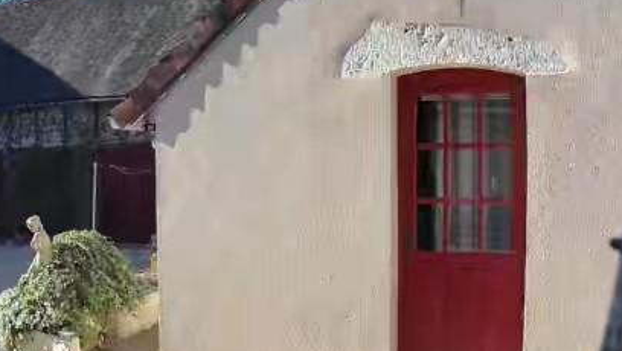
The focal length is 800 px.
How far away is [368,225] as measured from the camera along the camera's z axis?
5210mm

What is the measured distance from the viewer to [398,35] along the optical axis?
5.14 m

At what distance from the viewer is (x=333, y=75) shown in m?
5.29

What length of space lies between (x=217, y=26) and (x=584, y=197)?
2646mm

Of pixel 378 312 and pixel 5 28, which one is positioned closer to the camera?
pixel 378 312

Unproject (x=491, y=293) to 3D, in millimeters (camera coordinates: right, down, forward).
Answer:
(1172, 766, 5198)

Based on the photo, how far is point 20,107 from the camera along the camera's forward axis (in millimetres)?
19939

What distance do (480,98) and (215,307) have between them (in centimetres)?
232

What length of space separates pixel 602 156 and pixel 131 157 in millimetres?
15146

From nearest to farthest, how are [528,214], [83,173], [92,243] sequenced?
[528,214] → [92,243] → [83,173]

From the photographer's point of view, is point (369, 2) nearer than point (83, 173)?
Yes

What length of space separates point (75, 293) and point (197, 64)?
2779 millimetres

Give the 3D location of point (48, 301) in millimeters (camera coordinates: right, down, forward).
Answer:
(-2318, 1109, 7049)

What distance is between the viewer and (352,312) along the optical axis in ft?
17.2

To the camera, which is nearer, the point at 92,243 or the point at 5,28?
the point at 92,243

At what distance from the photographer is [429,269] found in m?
5.32

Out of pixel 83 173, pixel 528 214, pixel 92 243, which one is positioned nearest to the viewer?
pixel 528 214

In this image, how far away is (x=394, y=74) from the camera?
17.0 feet

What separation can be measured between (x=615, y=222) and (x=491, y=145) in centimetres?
92

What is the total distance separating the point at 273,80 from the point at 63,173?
15522 millimetres

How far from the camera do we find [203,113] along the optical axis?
5.61 meters

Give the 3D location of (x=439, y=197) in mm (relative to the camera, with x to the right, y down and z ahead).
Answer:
(857, 147, 5330)

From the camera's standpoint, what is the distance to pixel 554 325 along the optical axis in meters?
4.89
